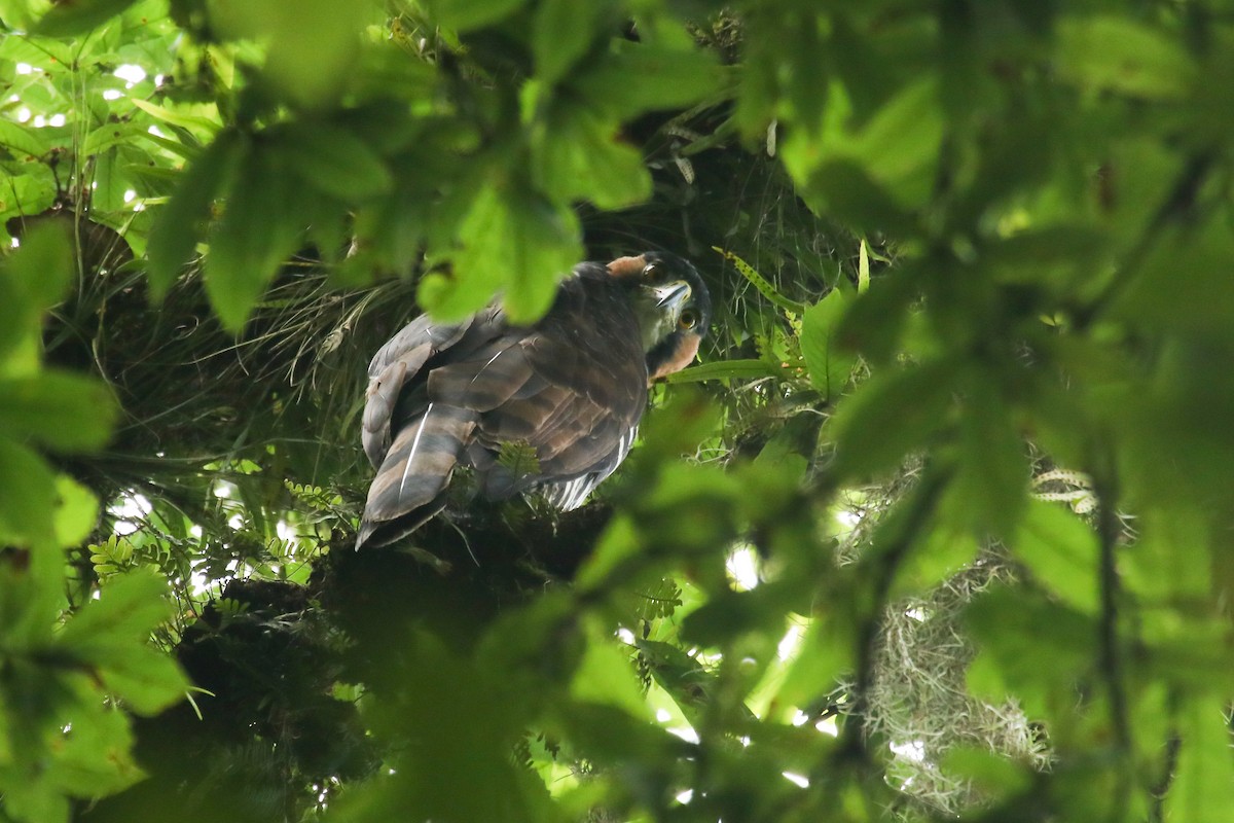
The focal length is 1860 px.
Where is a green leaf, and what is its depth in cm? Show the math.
Pixel: (252, 235)
Endpoints: (224, 326), (277, 155)
Size in pixels = sqrt((277 - 224)**2 + (326 - 155)**2) = 179 px
Actual size ~ 11.0 cm
Distance from the camera = focal length * actual size / size in pixels = 1860 * 11.0 / 179 = 114.3 cm
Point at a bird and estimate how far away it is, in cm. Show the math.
Pixel: (525, 393)
Endpoints: (368, 491), (705, 291)
Size in pixels = sqrt((705 - 368)**2 + (491 - 291)**2) = 392 px
Actual size ~ 46.0 cm
Distance from the camera = focal length * actual size / size in pixels = 1860 * 46.0 / 392 = 218.3 cm
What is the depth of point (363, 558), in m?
1.848
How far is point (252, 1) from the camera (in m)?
0.958
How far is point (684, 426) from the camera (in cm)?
111.3
